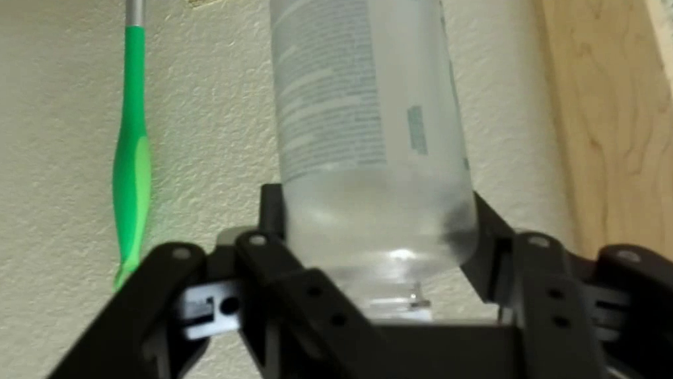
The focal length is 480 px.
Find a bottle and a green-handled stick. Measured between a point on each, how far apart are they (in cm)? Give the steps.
Bottle: pixel (382, 218), depth ≈ 12.9 cm
Green-handled stick: pixel (132, 162), depth ≈ 40.3 cm
Gap in the image plane ≈ 15.0 cm
Depth gap = 40.3 - 12.9 = 27.4 cm
Straight-line distance = √(gap in the image plane² + depth gap²) = √(15.0² + 27.4²) = 31.2 cm
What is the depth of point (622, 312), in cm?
11.4
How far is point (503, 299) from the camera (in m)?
0.127
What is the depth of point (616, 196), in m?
0.311
